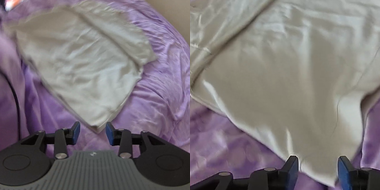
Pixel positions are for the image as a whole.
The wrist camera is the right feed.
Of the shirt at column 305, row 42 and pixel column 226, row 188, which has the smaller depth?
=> pixel column 226, row 188
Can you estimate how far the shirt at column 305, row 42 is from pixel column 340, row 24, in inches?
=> 2.8 in
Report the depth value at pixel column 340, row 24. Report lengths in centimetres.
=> 35.3 cm
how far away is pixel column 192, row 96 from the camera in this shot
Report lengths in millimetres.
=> 352 mm
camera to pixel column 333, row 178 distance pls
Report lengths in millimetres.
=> 183 mm
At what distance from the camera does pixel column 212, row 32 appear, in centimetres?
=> 46.4 cm
